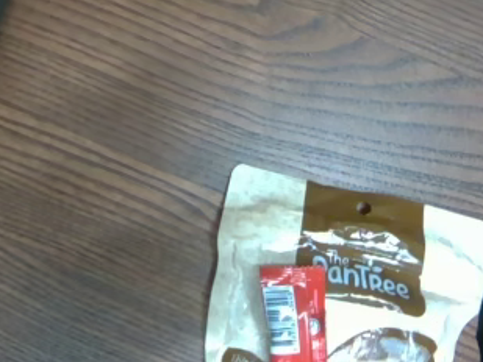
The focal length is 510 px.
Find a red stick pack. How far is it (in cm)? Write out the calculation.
Location: (291, 283)
Edges: (271, 335), (324, 333)
Apparent span = sqrt((324 - 271)**2 + (335 - 333)**2) = 53 px
Real span ~ 2.7 cm
Distance = focal length * real span / apparent span = 510 * 2.7 / 53 = 26.0 cm
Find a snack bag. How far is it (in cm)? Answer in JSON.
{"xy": [404, 253], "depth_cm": 27.7}
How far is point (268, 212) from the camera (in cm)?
28.5
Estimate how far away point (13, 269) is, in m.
0.287
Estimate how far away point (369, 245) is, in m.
0.277
